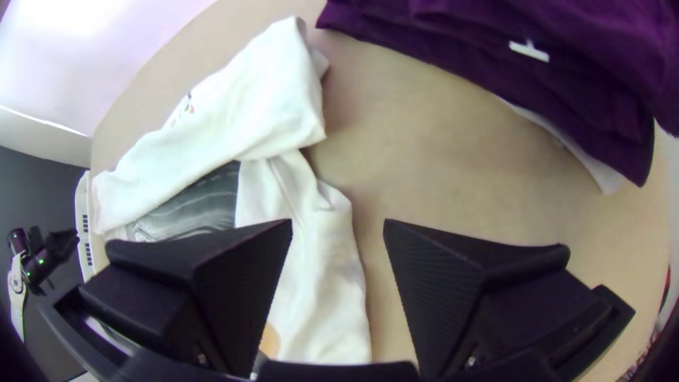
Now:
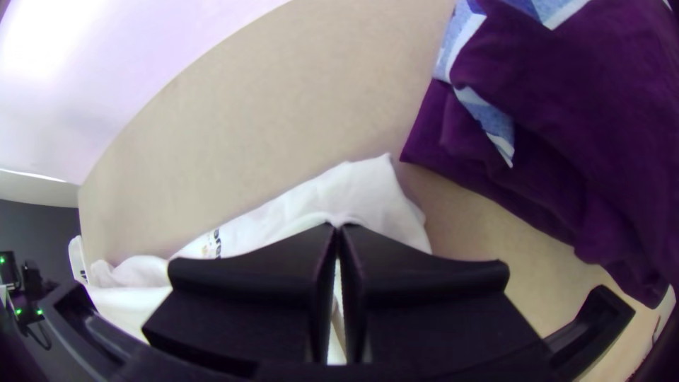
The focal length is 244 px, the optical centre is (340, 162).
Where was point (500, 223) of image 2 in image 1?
[395, 65]
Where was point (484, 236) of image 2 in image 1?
[380, 74]
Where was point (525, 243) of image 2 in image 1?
[424, 83]
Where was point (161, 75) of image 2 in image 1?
[184, 23]
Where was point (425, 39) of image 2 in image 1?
out of view
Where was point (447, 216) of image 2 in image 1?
[349, 61]
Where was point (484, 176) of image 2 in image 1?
[364, 19]
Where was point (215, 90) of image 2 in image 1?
[219, 20]
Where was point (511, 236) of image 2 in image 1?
[407, 76]
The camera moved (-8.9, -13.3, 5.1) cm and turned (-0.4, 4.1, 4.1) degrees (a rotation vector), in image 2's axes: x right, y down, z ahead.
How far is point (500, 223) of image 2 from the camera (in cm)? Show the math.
In image 1: (395, 65)
Lens distortion: too large to triangulate
Estimated depth ~ 14.7 cm
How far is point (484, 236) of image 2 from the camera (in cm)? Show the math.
In image 1: (380, 74)
Lens distortion: too large to triangulate
Estimated depth ~ 14.9 cm
